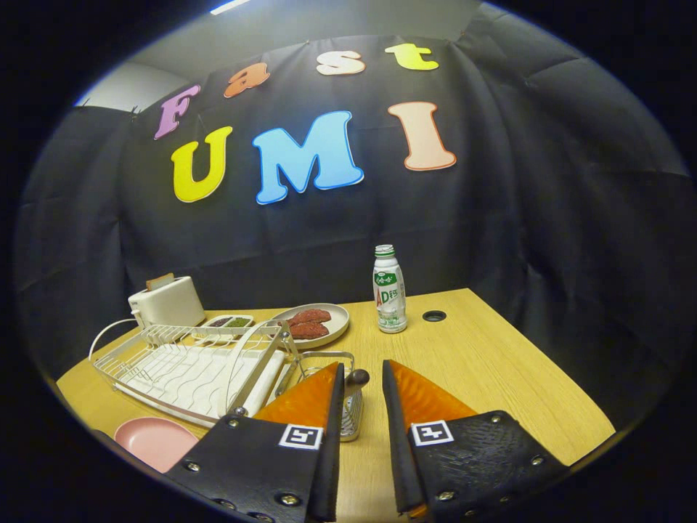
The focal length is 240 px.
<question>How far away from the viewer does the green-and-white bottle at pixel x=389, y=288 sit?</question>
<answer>Roughly 445 millimeters</answer>
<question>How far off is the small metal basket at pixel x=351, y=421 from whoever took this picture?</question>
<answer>Roughly 208 millimeters</answer>
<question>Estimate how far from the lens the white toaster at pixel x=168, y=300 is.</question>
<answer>Roughly 510 millimeters</answer>
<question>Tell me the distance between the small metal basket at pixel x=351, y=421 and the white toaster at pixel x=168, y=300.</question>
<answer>Roughly 592 millimeters</answer>
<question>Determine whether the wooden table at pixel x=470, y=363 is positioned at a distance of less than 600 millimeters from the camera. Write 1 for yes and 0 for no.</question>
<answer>1</answer>
